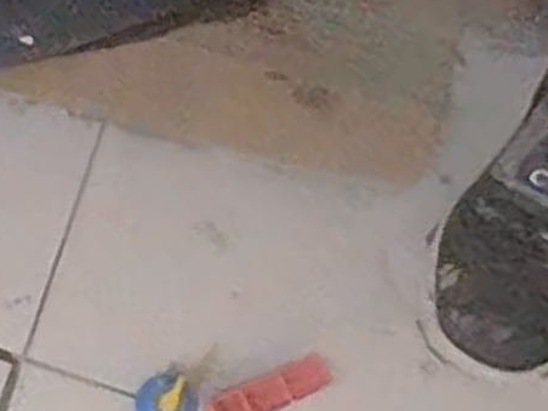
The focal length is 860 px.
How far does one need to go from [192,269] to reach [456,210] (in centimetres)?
15.4

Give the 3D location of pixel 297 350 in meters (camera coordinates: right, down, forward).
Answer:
(0.011, 0.083, 0.521)

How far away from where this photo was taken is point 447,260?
0.53m

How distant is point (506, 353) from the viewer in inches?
20.30

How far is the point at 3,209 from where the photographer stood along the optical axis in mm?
502

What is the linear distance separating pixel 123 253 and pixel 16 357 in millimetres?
87

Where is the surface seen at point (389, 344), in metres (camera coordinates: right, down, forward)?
(0.062, 0.079, 0.532)

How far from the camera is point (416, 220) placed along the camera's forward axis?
0.56m

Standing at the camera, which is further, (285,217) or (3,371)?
(285,217)

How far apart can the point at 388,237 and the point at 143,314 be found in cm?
15.5

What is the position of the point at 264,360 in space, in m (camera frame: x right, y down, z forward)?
(-0.007, 0.088, 0.514)

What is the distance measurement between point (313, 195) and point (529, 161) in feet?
0.39

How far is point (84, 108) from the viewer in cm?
52.3

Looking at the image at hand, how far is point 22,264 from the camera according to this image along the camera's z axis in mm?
500

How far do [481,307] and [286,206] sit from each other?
4.67 inches

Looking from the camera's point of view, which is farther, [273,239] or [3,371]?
[273,239]

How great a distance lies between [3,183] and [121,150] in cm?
7.6

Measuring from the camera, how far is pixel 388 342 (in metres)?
0.53

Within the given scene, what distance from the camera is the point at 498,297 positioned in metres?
0.51

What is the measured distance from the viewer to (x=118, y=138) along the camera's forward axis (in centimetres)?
52.7

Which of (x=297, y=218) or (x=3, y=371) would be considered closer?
(x=3, y=371)
